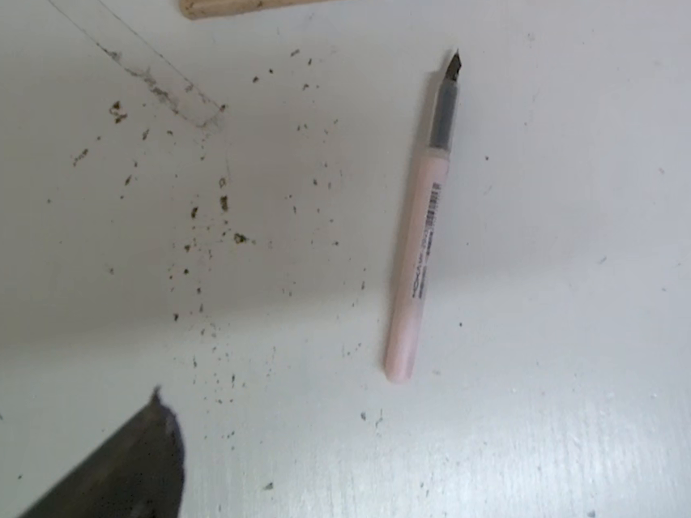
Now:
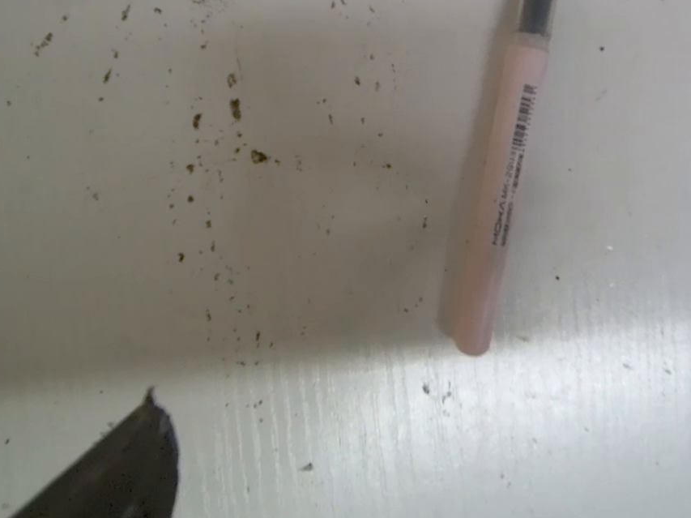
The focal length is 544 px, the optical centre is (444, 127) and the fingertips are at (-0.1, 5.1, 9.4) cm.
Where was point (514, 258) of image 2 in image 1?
[429, 308]
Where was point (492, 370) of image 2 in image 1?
[414, 397]
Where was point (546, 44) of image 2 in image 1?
[448, 155]
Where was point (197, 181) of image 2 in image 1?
[192, 257]
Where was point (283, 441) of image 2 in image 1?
[249, 465]
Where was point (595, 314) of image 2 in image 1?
[488, 352]
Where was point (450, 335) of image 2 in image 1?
[381, 369]
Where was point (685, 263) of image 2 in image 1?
[551, 311]
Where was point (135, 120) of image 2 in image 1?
[147, 212]
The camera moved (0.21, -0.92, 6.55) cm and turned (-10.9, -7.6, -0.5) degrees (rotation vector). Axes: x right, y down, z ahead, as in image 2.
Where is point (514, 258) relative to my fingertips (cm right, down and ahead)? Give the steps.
Same point in image 1: (429, 308)
Lens distortion: small, but non-square pixels can throw off triangulation
Depth ≈ 15.6 cm
Right of the camera ≈ 2.0 cm
Down from the camera ≈ 3.5 cm
Offset = (right, down, depth) - fingertips = (2.0, 3.5, 15.6) - (-0.1, 5.1, 9.4) = (2.1, -1.6, 6.2) cm
Would closing now pinch that exact spot? no
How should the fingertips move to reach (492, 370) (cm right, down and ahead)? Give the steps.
Same point in image 1: (414, 397)
Lens distortion: small
Without the rotation = (414, 397) rotated by (10.9, 7.6, 0.5) degrees = (484, 278)
Disparity in y = 278 - 370 = -92 px
Pixels from centre = 278 - 127 = 151 px
Depth = (focal length * move down - pixels from centre * move ahead) / disparity = (544 * (-0.92) - 151 * 6.55) / (-92) = (-500.48 - 989.05) / (-92) = -1489.53 / (-92) = 16.2 cm
Right of the camera ≈ 1.4 cm
Down from the camera ≈ 6.8 cm
Offset = (right, down, depth) - fingertips = (1.4, 6.8, 16.2) - (-0.1, 5.1, 9.4) = (1.5, 1.7, 6.8) cm
Would closing now pinch that exact spot? no
